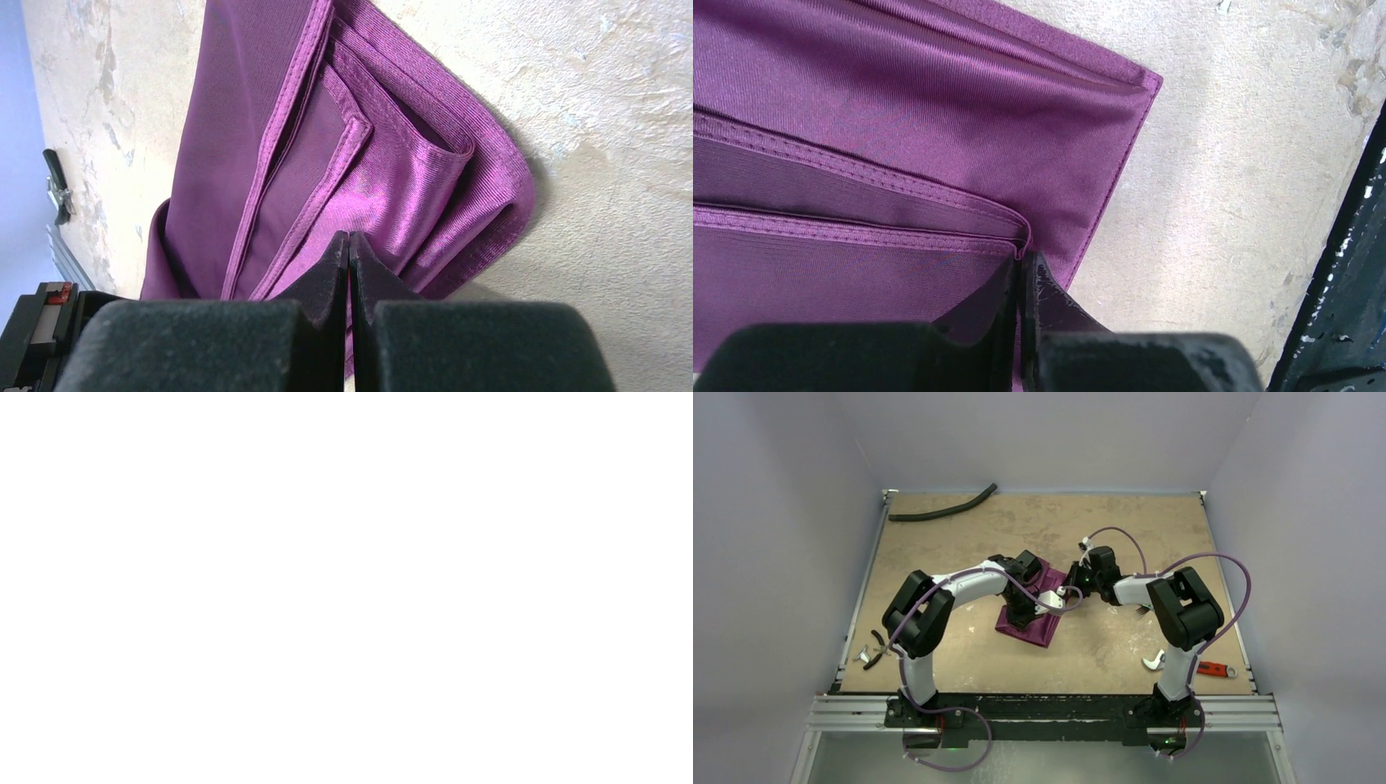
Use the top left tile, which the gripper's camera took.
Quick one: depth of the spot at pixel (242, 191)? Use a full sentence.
The camera is separated from the spot at pixel (242, 191) by 19.3 cm.
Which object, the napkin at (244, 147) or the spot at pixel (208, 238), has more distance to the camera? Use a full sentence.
In terms of distance to the camera, between the napkin at (244, 147) and the spot at pixel (208, 238) the larger belongs to the spot at pixel (208, 238).
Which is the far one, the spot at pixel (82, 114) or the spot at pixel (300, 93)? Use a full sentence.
Comparing how far the spot at pixel (82, 114) and the spot at pixel (300, 93) are from the camera, the farther is the spot at pixel (82, 114).
